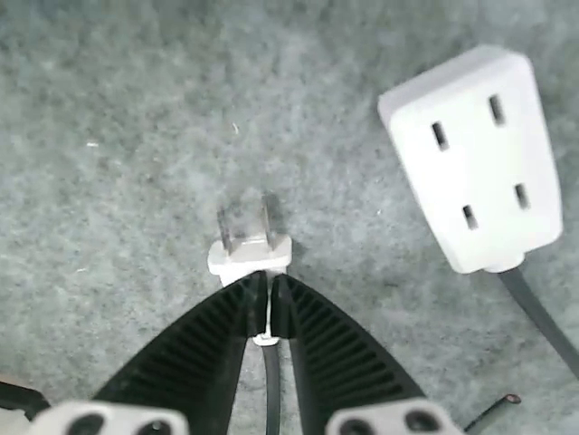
Input: How long does the white outlet socket at (470, 159) measure from end to end, in cm? Return JSON.
Output: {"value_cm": 4.8}
Input: What is the Euclidean distance between the two-prong plug at (249, 247) and the white outlet socket at (470, 159), in cm? Return JSON.
Output: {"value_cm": 6.5}
Input: Seen from the camera, which is farther off, the white outlet socket at (470, 159) or the two-prong plug at (249, 247)? Return JSON.
Output: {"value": "two-prong plug"}
